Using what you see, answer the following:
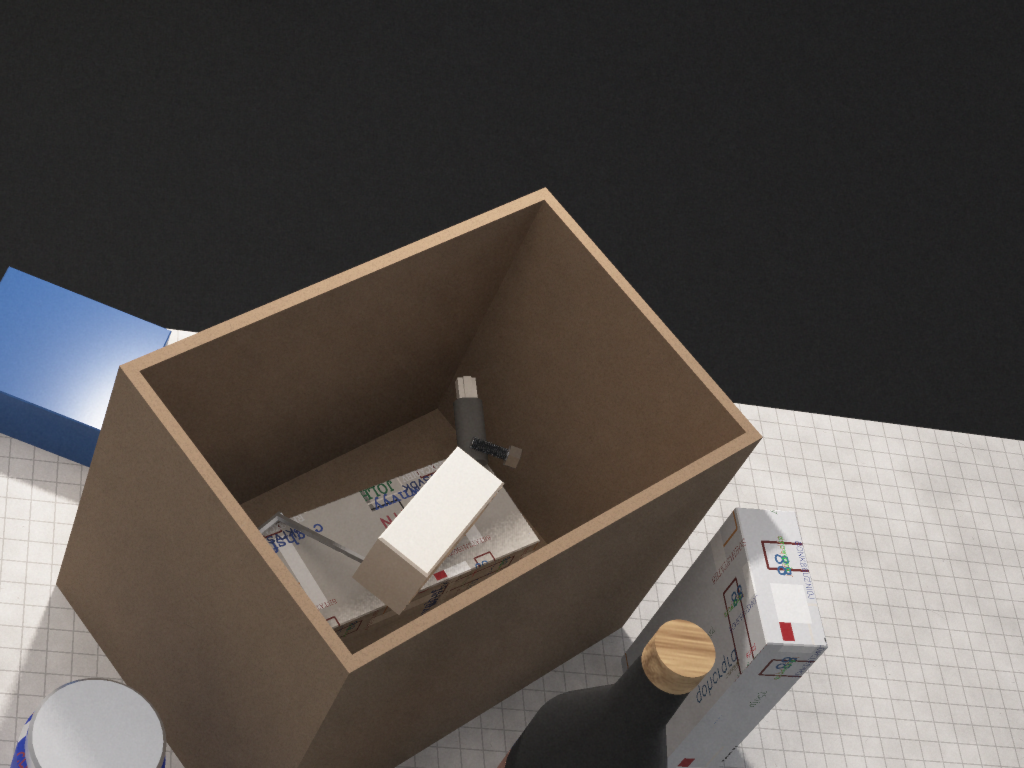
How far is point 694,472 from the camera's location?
1.090 metres

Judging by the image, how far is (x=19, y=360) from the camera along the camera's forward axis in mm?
1207

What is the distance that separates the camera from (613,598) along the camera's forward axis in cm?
120.1

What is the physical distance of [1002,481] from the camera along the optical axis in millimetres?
1476

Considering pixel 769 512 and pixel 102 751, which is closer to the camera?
pixel 102 751

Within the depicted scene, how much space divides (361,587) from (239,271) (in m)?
1.114

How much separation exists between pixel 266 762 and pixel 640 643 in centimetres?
28.8

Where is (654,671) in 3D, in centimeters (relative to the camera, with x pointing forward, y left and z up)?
(91.6, -6.6, -13.2)

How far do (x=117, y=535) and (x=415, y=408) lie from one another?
0.281 meters

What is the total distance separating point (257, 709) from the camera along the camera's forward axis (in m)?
1.034

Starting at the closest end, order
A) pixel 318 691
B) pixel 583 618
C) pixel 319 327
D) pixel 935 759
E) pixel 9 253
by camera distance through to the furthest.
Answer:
pixel 318 691 < pixel 319 327 < pixel 583 618 < pixel 935 759 < pixel 9 253

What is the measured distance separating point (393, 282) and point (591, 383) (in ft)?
0.494

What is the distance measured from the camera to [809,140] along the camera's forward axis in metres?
2.674

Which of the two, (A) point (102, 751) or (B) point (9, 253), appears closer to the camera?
(A) point (102, 751)

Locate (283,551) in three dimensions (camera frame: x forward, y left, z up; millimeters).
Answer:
(1154, 132, -97)

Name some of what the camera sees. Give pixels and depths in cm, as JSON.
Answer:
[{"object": "box", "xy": [745, 629], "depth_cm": 110.9}, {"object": "bolt", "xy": [492, 449], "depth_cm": 122.0}]

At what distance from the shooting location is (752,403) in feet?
7.733

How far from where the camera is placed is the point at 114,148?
2269 millimetres
